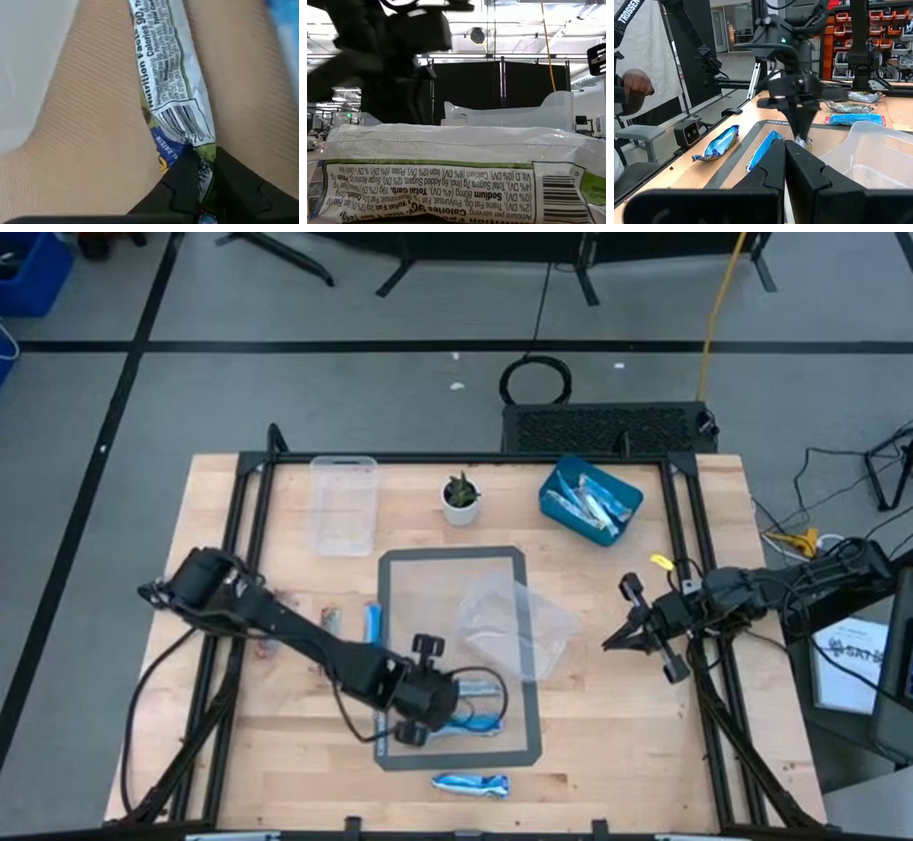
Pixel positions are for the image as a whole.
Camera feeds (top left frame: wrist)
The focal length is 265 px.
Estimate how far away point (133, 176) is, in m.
0.137
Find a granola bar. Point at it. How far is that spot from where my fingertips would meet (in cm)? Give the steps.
Where the fingertips would meet: at (200, 156), depth ≈ 11.0 cm
Granola bar: at (169, 91), depth ≈ 10.2 cm
Ahead = object depth - fingertip depth = 10.2 - 11.0 = -0.8 cm
Right of the fingertips ≈ -1.2 cm
Down from the fingertips ≈ -2.7 cm
Distance = √(ahead² + right² + down²) = √((-0.8)² + (-1.2)² + (-2.7)²) = 3.1 cm
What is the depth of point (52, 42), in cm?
15.7
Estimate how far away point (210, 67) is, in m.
0.131
